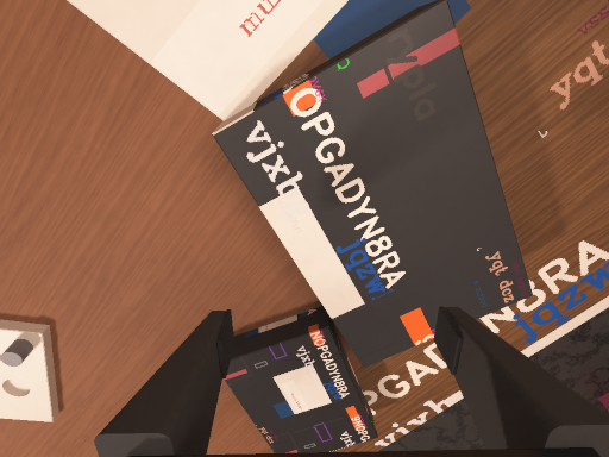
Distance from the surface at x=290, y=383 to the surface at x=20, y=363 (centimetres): 16.9
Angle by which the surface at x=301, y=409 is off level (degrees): 0
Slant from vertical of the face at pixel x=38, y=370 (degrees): 90
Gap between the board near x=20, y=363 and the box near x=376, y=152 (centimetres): 17.0
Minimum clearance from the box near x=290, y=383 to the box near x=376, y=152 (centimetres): 0.7
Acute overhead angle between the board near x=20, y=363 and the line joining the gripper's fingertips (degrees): 77
